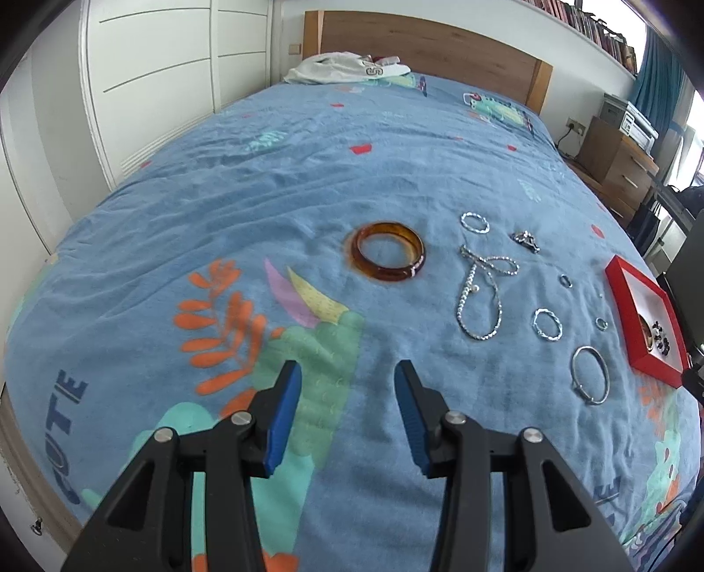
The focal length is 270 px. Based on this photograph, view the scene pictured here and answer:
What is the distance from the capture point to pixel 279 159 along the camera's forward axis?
374 millimetres

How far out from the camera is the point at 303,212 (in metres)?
0.290

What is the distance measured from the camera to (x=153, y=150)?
756 mm

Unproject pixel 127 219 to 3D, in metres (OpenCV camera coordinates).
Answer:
(-0.346, -0.120, 0.306)

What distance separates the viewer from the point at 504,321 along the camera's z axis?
0.227 metres

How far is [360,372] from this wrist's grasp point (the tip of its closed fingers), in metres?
0.066

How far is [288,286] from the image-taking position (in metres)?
0.232

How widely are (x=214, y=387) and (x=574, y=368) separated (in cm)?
33.4

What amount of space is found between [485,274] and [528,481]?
24.5 cm

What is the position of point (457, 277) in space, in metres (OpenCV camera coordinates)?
(0.109, -0.018, 0.254)

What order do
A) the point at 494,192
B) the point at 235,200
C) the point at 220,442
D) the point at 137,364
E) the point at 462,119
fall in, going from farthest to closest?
1. the point at 462,119
2. the point at 494,192
3. the point at 235,200
4. the point at 137,364
5. the point at 220,442

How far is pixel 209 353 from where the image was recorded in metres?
0.193

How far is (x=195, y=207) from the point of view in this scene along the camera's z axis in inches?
11.92

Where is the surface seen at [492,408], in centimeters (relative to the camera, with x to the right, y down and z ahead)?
(11.5, 9.0, 18.0)

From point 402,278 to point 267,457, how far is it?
0.681ft

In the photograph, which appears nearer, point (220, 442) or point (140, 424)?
point (220, 442)

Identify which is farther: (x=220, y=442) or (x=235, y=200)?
(x=235, y=200)

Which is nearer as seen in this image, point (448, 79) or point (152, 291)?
point (152, 291)

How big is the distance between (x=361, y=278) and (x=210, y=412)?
0.170 metres

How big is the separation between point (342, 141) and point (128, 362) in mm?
461

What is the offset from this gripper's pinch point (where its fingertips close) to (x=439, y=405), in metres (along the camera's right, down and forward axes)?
(0.031, 0.003, -0.048)

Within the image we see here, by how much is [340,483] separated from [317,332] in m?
0.114

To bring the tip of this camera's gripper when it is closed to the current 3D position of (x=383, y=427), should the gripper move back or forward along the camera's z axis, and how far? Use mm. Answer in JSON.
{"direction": "forward", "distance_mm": 39}

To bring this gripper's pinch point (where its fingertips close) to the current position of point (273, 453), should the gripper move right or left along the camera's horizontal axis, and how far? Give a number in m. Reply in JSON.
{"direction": "left", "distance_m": 0.022}

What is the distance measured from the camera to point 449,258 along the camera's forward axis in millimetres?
268

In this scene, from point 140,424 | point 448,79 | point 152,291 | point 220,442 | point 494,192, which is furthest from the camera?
point 448,79

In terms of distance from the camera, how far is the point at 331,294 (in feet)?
0.757
